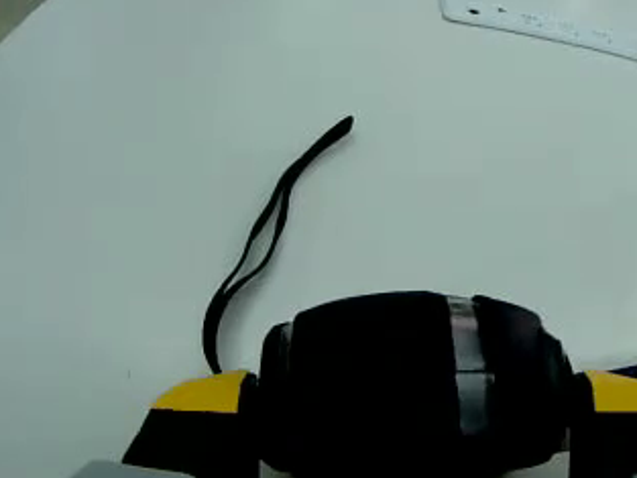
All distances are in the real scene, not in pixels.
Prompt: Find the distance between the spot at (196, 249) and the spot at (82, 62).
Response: 21.3 cm

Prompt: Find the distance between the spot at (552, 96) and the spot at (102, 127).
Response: 31.3 cm

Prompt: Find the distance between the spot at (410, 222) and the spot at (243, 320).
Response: 9.1 cm

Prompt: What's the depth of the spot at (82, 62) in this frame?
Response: 28.5 cm

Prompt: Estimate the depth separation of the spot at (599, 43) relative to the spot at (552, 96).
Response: 5.5 cm

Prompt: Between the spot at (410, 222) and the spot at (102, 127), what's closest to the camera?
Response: The spot at (410, 222)

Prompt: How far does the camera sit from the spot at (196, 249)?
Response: 19.6 cm

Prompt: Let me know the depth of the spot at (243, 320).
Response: 17.7 cm

